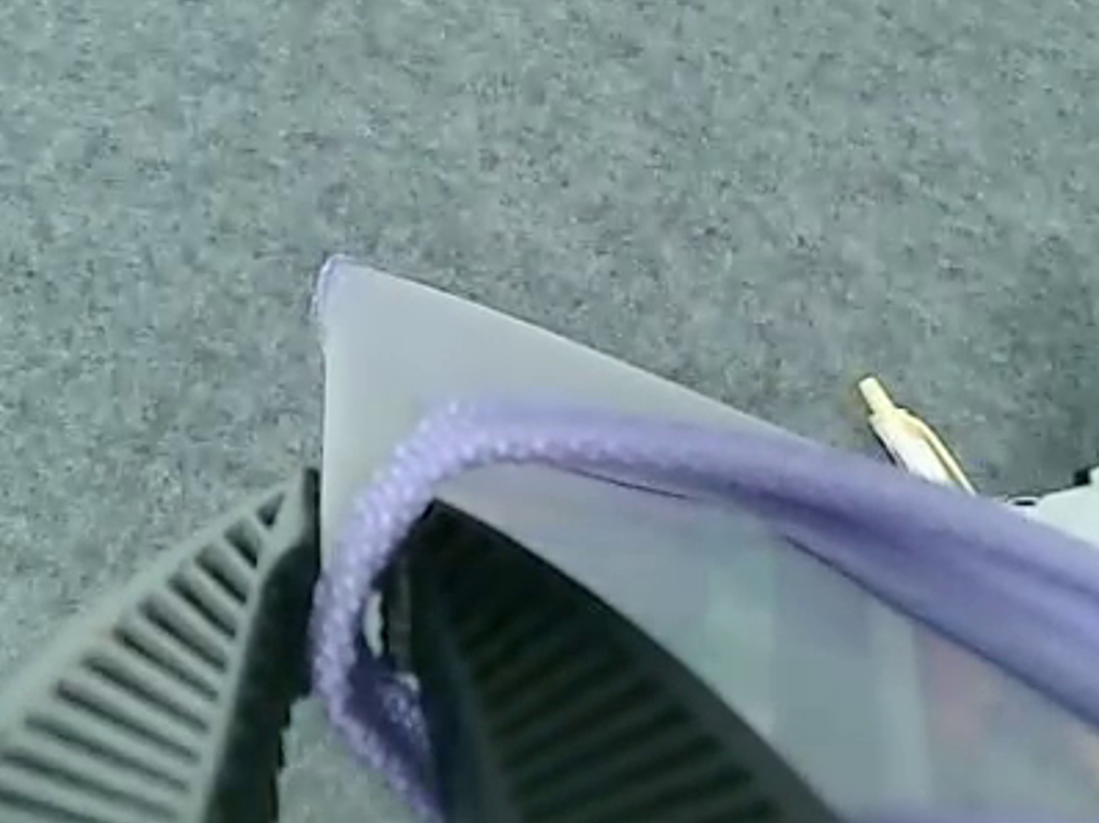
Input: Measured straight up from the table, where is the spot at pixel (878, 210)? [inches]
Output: 0.0 inches
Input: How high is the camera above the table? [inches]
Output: 12.2 inches
